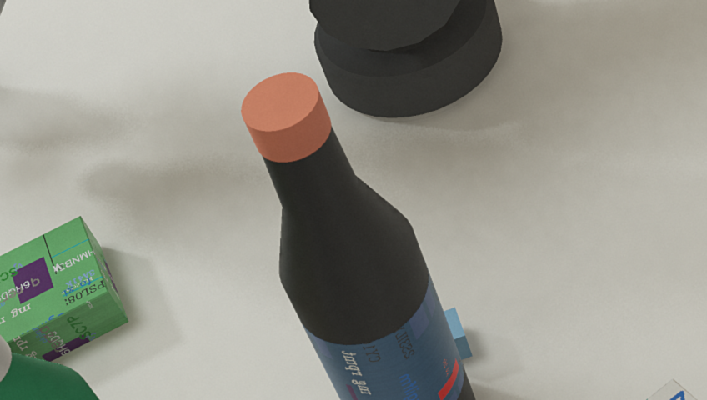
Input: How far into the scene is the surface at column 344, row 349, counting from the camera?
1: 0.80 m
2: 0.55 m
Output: 2
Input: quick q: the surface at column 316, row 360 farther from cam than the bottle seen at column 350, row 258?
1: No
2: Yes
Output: 2
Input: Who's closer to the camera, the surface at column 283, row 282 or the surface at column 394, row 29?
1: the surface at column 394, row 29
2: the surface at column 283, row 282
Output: 2
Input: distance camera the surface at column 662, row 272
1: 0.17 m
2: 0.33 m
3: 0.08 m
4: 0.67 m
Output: 4
